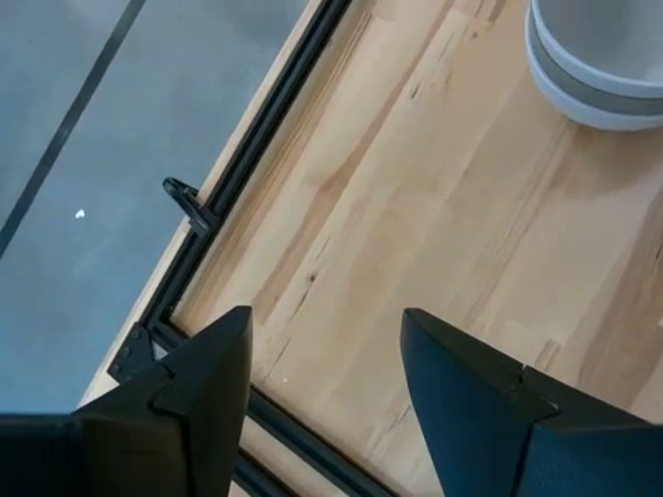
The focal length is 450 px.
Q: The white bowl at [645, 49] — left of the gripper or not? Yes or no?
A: no
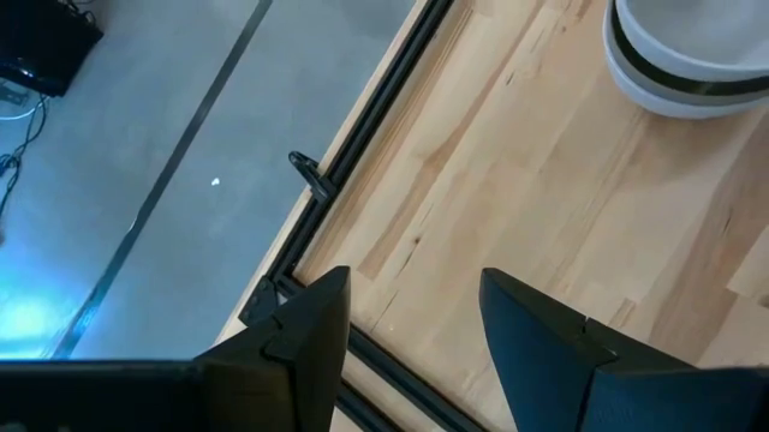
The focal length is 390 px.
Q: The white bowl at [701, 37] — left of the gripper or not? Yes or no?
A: no
